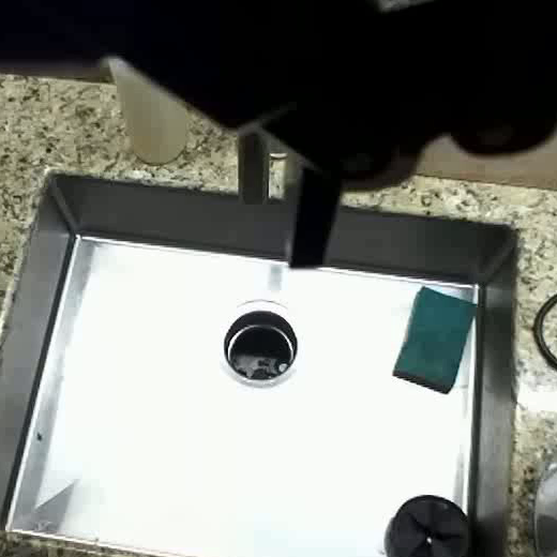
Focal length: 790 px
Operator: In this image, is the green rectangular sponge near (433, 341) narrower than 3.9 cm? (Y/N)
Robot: N
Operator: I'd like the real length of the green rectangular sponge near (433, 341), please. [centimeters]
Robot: Probably 12 cm.
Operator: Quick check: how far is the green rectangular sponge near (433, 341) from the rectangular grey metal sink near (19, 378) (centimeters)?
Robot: ~49 cm
